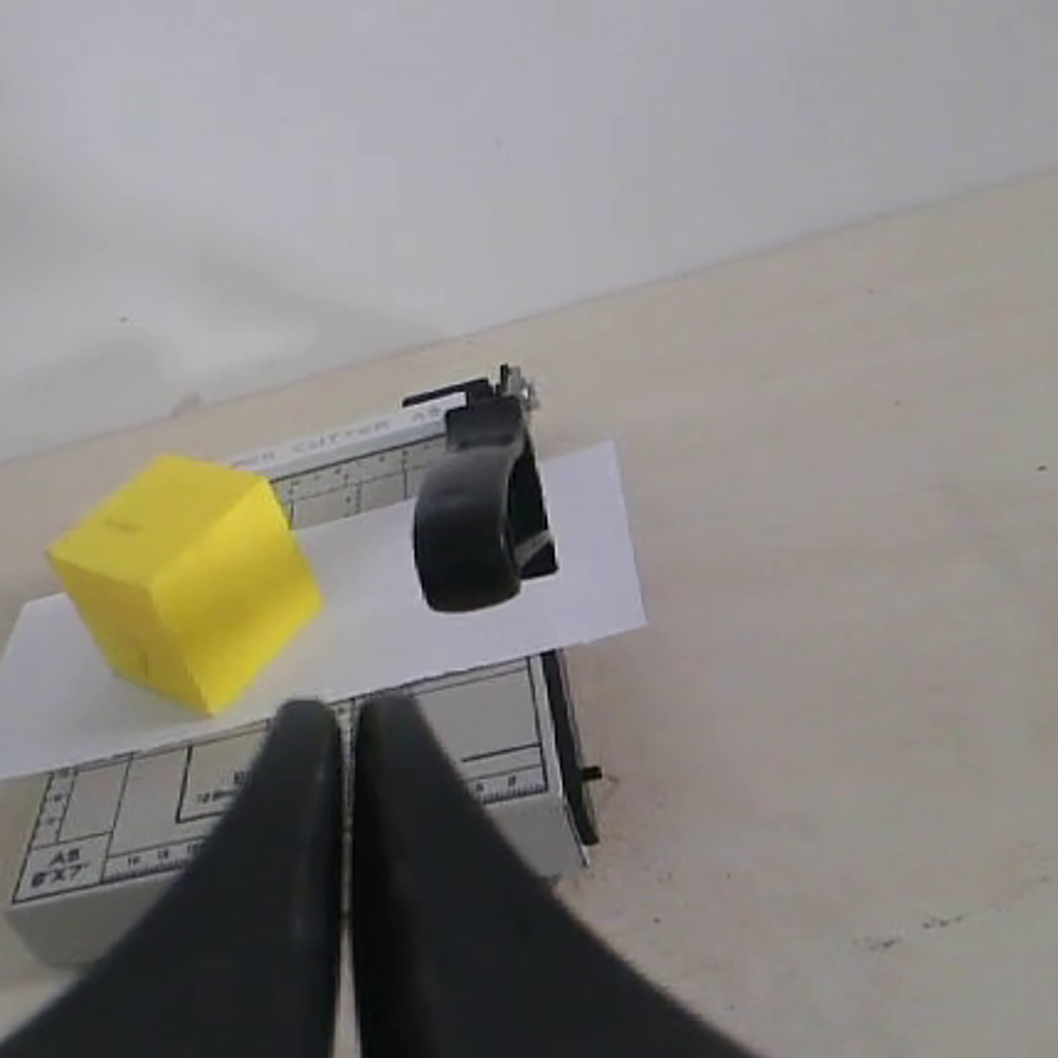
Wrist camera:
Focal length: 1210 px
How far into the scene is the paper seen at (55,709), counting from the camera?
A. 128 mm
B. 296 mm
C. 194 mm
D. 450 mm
D

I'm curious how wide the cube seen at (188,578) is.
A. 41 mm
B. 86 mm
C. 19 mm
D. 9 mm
B

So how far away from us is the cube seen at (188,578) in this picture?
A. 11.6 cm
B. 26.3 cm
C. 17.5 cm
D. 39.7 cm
D

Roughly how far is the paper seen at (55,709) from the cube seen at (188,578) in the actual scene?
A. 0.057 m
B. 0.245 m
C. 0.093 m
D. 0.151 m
C

